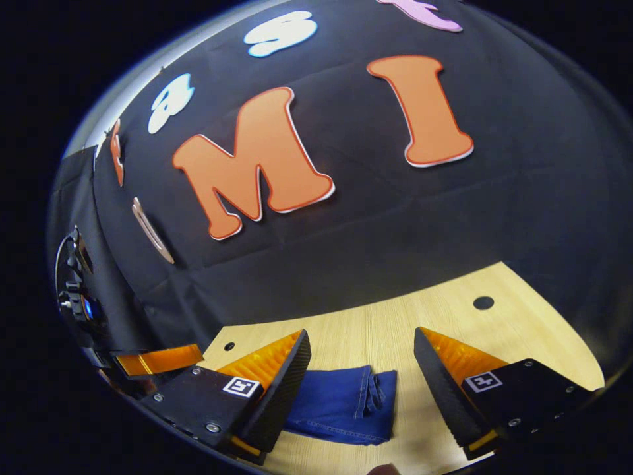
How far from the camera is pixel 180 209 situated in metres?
0.521

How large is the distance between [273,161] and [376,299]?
19.32 inches

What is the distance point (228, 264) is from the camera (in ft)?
1.919

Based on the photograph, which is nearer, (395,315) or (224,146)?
(224,146)

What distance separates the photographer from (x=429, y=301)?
47.1 cm

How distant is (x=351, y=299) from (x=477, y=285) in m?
0.358

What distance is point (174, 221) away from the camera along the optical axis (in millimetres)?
548

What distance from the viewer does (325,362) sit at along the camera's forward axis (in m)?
0.440

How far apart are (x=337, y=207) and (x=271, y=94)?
0.329 metres

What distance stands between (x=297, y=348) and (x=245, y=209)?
42.4cm

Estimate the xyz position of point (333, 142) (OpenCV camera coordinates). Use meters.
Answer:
(0.027, -0.214, 0.383)

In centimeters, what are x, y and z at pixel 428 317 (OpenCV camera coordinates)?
(26.2, 22.2, 42.3)

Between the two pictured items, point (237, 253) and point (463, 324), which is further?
point (237, 253)

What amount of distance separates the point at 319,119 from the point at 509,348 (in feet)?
2.095

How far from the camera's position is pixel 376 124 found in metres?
0.349

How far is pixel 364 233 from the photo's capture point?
47.0 cm

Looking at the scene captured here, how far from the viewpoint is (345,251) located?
50.1 cm

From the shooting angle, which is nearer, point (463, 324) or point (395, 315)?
point (463, 324)

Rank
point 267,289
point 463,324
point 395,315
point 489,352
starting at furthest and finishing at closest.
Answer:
point 267,289 > point 395,315 > point 463,324 > point 489,352

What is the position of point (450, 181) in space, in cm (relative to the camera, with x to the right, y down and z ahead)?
(28.0, -14.0, 37.2)

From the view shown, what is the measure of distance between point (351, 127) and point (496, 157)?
1.106 feet

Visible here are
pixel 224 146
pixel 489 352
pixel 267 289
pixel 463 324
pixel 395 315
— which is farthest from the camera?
pixel 267 289

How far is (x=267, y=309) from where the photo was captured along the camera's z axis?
2.170ft
